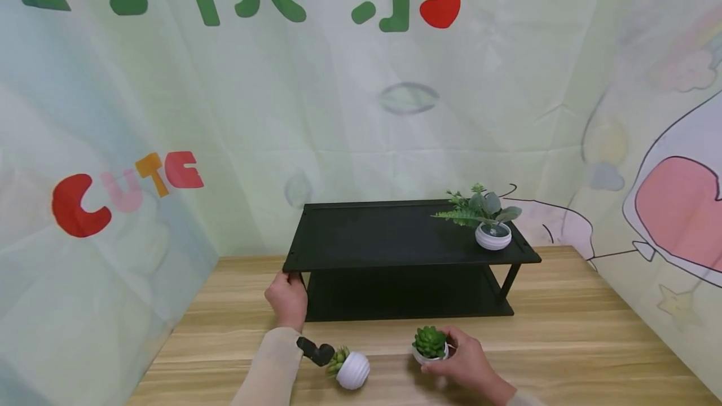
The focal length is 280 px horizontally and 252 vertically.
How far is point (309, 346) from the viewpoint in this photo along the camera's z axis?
1.377 ft

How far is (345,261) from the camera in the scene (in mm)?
530

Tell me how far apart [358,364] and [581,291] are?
54.1 cm

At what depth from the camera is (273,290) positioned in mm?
463

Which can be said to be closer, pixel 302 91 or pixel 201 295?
pixel 302 91

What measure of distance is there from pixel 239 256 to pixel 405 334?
48.0 cm

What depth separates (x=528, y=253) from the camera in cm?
51.8

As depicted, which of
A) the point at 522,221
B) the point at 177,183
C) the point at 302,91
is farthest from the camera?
the point at 522,221

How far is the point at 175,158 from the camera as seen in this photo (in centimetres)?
58.0

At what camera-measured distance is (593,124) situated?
590 mm

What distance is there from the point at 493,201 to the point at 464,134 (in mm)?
169

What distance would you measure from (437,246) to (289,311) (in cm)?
30.3

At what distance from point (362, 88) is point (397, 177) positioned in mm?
221

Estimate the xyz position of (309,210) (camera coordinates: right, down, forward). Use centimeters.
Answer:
(-14.6, 1.8, 63.8)

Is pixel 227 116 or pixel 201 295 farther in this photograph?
pixel 201 295

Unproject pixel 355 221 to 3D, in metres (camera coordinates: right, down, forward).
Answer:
(-0.037, 0.044, 0.612)

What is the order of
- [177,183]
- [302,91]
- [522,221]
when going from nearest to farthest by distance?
[302,91] → [177,183] → [522,221]

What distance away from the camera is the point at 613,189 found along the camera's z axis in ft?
2.053

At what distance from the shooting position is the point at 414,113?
1.820ft

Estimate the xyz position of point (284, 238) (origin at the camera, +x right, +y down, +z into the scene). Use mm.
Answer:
(-230, 104, 725)

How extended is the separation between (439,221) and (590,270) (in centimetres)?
43.2

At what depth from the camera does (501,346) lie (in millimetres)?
535

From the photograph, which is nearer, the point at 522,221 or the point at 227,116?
the point at 227,116
